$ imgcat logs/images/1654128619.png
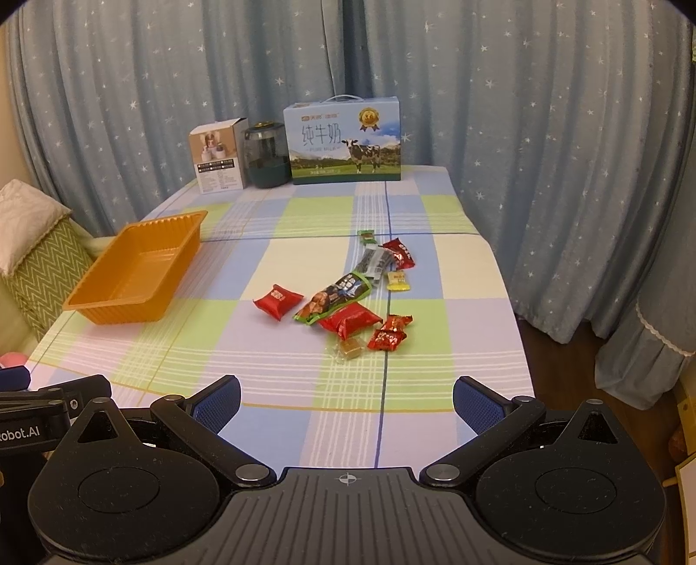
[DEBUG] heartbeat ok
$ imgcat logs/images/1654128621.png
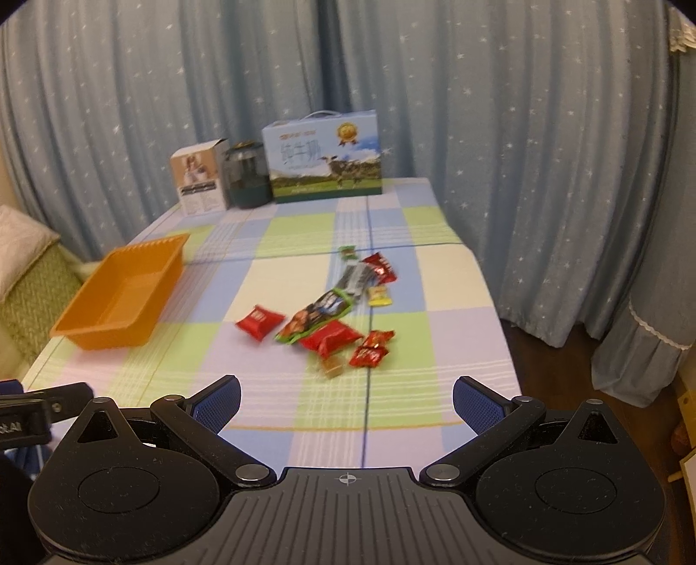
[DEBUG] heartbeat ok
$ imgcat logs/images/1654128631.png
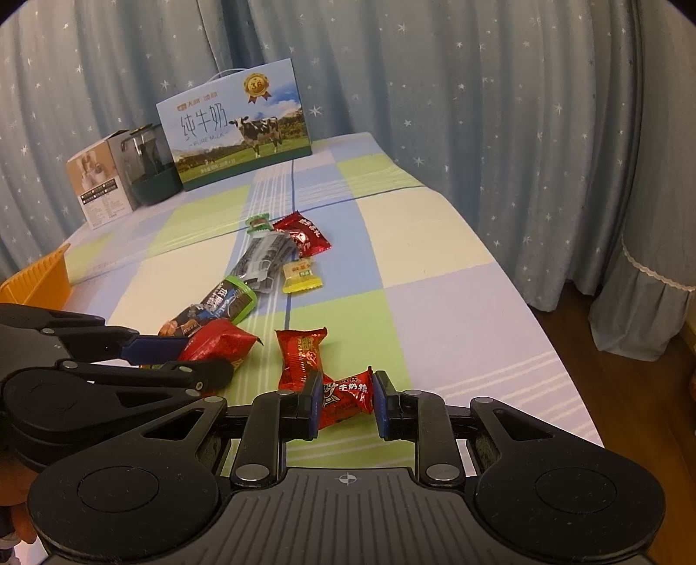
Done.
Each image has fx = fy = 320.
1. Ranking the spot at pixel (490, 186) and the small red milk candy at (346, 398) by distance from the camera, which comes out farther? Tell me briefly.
The spot at pixel (490, 186).
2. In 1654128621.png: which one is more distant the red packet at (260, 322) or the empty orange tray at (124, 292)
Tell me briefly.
It's the empty orange tray.
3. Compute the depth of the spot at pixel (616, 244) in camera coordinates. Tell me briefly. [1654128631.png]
That's 89.9 centimeters.
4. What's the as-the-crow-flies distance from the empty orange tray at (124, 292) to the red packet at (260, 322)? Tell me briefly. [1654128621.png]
I get 37.0 centimeters.
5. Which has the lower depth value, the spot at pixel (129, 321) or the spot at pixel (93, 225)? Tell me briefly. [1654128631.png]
That's the spot at pixel (129, 321).
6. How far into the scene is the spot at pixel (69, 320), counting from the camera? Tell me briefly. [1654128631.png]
Roughly 13.7 centimeters from the viewpoint.
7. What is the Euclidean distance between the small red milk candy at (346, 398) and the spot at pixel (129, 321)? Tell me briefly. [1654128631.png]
They're about 26.1 centimeters apart.
